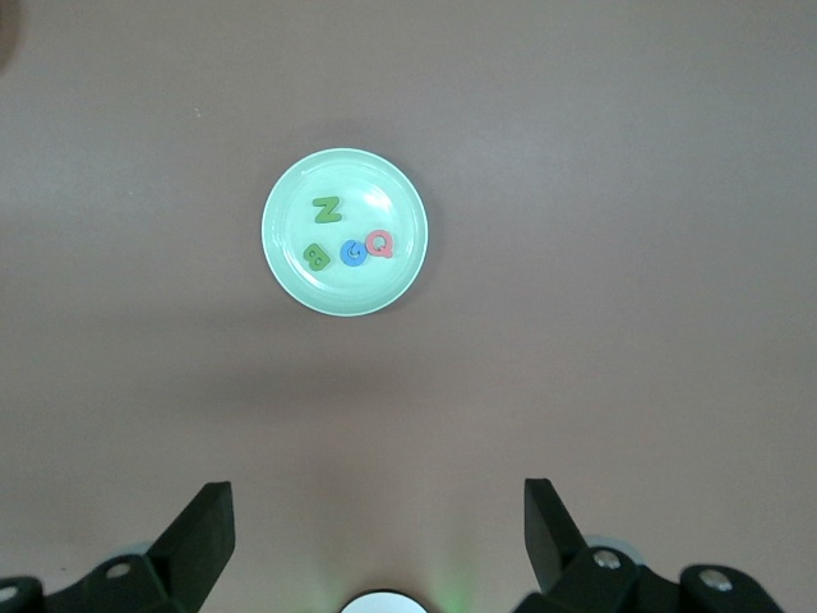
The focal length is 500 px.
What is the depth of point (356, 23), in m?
0.571
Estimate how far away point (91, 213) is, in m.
0.613
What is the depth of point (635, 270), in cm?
61.5
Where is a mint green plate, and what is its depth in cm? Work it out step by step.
Location: (345, 226)
Edge pixels: (344, 148), (344, 316)
Size in the image = 316 - 148 = 168 px
True size ≈ 19.9 cm
Depth = focal length × true size / size in the image = 500 × 19.9 / 168 = 59.2 cm
